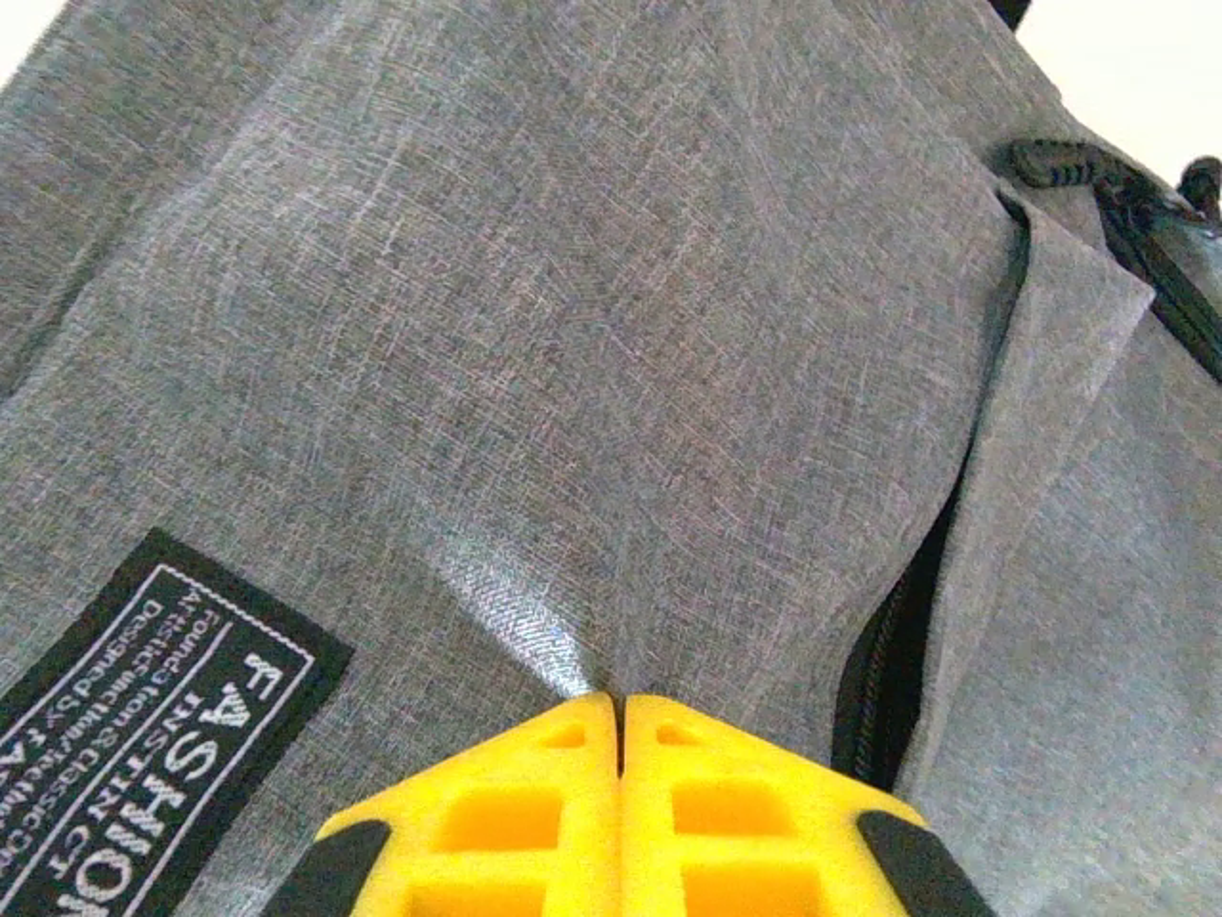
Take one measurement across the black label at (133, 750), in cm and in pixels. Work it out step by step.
True span ≈ 2.8 cm
Edges: (29, 675), (230, 821)
Apparent span = √((230 − 29)² + (821 − 675)²) = 248 px
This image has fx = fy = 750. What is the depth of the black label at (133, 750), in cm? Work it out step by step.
Depth = focal length × true span / apparent span = 750 × 2.8 / 248 = 8.5 cm
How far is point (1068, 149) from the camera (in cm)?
16.6
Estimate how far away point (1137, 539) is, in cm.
16.2
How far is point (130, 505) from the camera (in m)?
0.092
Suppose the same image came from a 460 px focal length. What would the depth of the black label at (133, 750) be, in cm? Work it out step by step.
Depth = focal length × true span / apparent span = 460 × 2.8 / 248 = 5.2 cm
